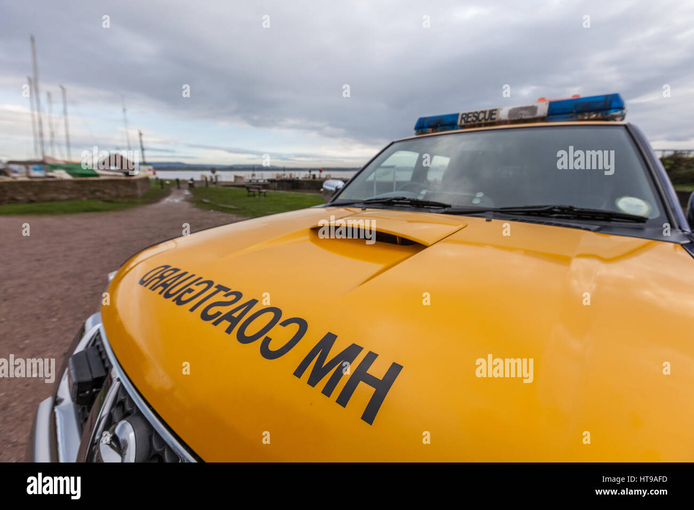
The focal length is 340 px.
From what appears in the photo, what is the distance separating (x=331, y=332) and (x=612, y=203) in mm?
1538

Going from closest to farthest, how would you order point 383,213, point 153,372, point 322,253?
point 153,372 < point 322,253 < point 383,213

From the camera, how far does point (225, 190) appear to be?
1056 inches

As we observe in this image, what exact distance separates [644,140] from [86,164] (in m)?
28.3

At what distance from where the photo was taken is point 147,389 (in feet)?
2.84

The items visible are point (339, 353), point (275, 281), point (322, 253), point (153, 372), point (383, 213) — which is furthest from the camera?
point (383, 213)

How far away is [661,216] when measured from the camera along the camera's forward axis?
56.4 inches

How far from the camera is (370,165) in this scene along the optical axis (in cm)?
265

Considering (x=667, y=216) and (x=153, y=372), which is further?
(x=667, y=216)

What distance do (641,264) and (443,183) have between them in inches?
46.6

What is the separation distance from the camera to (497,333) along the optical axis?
2.43 feet

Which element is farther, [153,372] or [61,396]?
[61,396]

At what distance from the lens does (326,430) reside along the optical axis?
619mm

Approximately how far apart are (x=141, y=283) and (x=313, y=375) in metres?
0.96

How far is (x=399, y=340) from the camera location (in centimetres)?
76

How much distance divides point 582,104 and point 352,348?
123 inches

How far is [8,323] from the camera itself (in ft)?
10.7

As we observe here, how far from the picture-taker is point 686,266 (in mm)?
1034

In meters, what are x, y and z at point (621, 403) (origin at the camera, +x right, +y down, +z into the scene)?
(0.48, 0.26, 0.58)

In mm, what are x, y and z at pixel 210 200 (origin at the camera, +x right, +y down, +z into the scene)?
(-6278, -2494, 15484)

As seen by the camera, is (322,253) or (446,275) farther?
(322,253)

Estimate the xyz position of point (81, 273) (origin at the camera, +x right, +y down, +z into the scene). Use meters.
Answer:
(-3.87, 0.28, 4.91)
